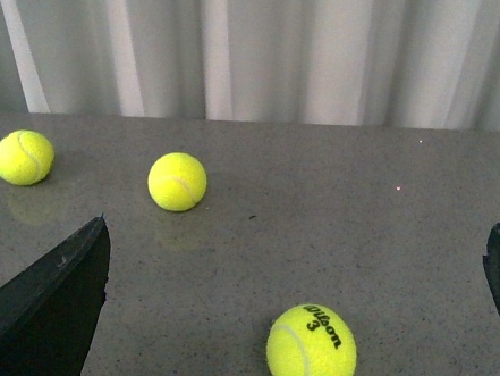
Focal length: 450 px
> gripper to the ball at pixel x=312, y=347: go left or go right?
right
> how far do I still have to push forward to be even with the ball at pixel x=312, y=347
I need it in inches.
approx. 4.8 inches
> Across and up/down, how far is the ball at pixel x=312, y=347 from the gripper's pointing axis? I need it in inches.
right by 1.3 inches and down by 8.7 inches
